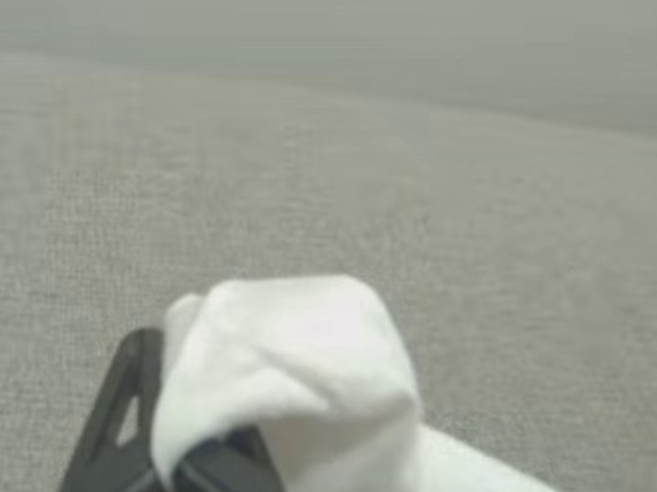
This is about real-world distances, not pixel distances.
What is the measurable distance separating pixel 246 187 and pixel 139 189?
0.045 m

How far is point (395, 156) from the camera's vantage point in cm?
36.0

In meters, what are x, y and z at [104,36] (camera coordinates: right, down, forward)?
(-0.185, -0.177, 0.599)

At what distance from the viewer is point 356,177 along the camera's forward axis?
1.087 feet

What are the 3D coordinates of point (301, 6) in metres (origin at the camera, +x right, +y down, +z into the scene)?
(-0.024, -0.194, 0.620)

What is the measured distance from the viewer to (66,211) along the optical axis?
25.4 centimetres

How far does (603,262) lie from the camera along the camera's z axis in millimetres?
330

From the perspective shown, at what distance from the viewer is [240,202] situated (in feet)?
0.950

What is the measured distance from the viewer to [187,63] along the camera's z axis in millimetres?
627

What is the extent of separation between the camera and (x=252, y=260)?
0.261 meters

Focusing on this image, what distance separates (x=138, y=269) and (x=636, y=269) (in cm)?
20.5

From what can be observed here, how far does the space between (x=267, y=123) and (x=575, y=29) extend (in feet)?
1.357

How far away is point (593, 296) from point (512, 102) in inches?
17.07

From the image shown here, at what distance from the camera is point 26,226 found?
0.791 feet

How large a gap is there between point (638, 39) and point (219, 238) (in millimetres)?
546

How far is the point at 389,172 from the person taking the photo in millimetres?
345

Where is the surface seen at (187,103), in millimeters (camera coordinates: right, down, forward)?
(-67, -69, 352)
